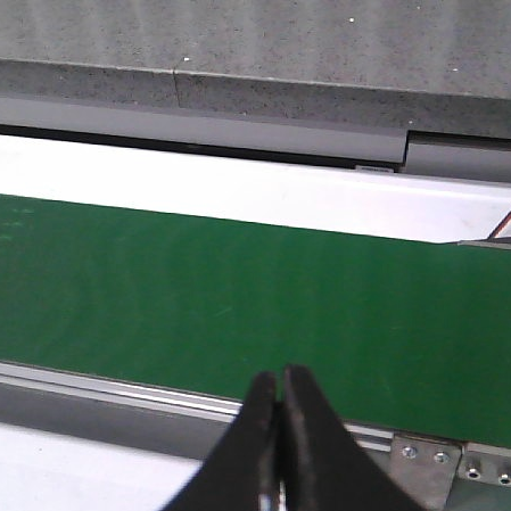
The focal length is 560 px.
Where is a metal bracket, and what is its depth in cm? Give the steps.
Location: (422, 463)
Edge pixels: (389, 460), (453, 480)
Span in pixels = √((453 − 389)² + (480 − 460)²) = 67 px
Physical span ≈ 3.5 cm
Distance = focal length × physical span / span in pixels = 560 × 3.5 / 67 = 29.3 cm
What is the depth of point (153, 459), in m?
0.353
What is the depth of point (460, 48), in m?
0.560
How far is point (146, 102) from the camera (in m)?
0.562
